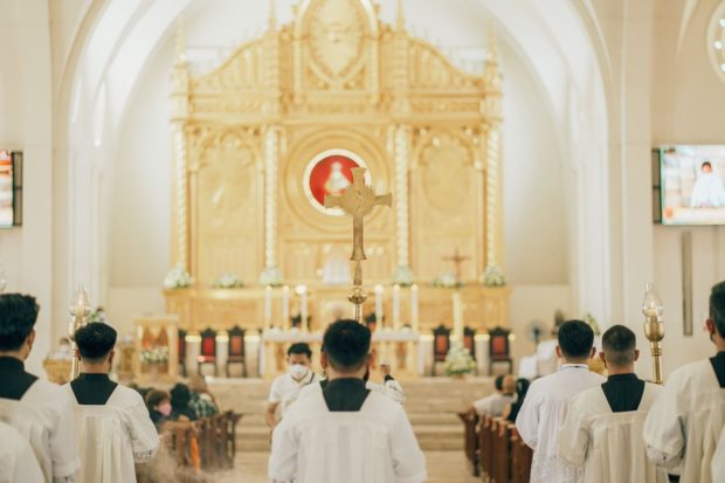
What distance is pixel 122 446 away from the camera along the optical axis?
7.08m

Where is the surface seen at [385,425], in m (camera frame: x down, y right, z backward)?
(0.83, 0.10, -5.65)

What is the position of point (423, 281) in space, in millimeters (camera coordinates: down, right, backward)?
(778, 1201, -24344)

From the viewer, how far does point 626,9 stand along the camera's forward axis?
19219 millimetres

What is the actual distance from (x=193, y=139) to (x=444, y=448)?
30.8ft

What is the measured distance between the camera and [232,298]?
78.1 feet

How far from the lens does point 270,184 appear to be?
79.7 ft

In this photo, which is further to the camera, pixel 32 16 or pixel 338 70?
pixel 338 70

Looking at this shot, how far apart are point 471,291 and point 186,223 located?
225 inches

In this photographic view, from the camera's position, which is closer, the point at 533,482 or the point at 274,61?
the point at 533,482

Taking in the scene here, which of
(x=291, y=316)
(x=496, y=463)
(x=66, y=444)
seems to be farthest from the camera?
(x=291, y=316)

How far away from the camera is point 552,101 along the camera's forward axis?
25.3m

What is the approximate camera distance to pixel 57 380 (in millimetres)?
15695

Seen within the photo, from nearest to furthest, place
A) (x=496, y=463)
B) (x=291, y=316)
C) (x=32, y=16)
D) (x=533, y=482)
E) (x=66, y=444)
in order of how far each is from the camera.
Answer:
(x=66, y=444), (x=533, y=482), (x=496, y=463), (x=32, y=16), (x=291, y=316)

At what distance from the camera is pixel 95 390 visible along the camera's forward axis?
7.04 metres

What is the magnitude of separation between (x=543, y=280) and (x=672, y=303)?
20.8ft

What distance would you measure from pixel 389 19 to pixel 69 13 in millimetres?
8741

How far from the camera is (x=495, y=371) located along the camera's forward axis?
76.2 ft

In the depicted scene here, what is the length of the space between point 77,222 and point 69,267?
121 inches

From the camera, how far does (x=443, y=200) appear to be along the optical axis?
24594 millimetres

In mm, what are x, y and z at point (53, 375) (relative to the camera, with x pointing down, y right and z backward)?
(1822, -4190, -16859)

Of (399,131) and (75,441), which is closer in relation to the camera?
(75,441)

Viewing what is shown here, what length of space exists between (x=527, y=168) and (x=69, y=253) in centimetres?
1047
